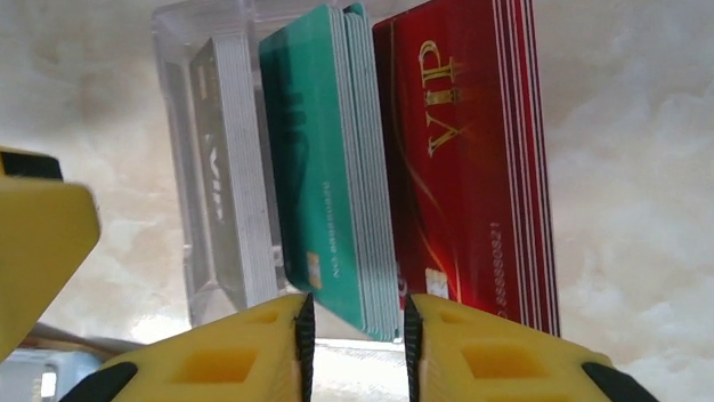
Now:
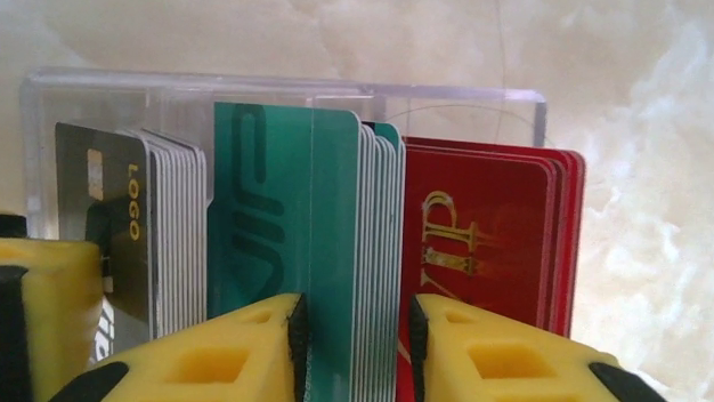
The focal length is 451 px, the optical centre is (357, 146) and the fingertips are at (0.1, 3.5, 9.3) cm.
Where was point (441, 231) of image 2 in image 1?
[433, 73]
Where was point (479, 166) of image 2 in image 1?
[447, 8]
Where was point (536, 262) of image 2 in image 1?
[496, 73]
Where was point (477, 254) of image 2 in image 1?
[457, 83]
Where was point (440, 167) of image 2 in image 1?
[424, 20]
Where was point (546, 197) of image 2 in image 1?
[494, 14]
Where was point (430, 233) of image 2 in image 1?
[426, 79]
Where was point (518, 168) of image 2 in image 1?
out of view
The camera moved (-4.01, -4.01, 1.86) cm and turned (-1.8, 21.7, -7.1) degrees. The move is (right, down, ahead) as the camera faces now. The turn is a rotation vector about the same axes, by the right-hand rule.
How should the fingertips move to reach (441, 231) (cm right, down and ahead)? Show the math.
In image 1: (433, 73)
Lens distortion: small
Without the rotation = (433, 73) rotated by (1.8, -21.7, 7.1) degrees = (270, 57)
Shift in y = 57 - 231 = -174 px
Pixels from centre = 57 - 146 = -89 px
Depth = (focal length * move down - pixels from centre * move ahead) / shift = (451 * (-4.01) - (-89) * 1.86) / (-174) = (-1808.51 - (-165.54)) / (-174) = -1642.97 / (-174) = 9.4 cm
Right of the camera = (x - centre x) * depth / focal length = (441 - 357) * 9.4 / 451 = 1.8 cm
Down from the camera = (y - centre y) * depth / focal length = (231 - 146) * 9.4 / 451 = 1.8 cm
Offset = (right, down, depth) - fingertips = (1.8, 1.8, 9.4) - (0.1, 3.5, 9.3) = (1.7, -1.7, 0.1) cm
Between the fingers? maybe
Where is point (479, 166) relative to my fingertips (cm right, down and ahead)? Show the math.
In image 1: (447, 8)
Lens distortion: small
Without the rotation = (447, 8) rotated by (1.8, -21.7, 7.1) degrees = (292, -5)
Shift in x = 292 - 479 = -187 px
Pixels from centre = 292 - 357 = -65 px
Depth = (focal length * move right - pixels from centre * move ahead) / shift = (451 * (-4.01) - (-65) * 1.86) / (-187) = (-1808.51 - (-120.9)) / (-187) = -1687.61 / (-187) = 9.0 cm
Right of the camera = (x - centre x) * depth / focal length = (479 - 357) * 9.0 / 451 = 2.4 cm
Down from the camera = (y - centre y) * depth / focal length = (166 - 146) * 9.0 / 451 = 0.4 cm
Offset = (right, down, depth) - fingertips = (2.4, 0.4, 9.0) - (0.1, 3.5, 9.3) = (2.3, -3.1, -0.3) cm
Between the fingers? no
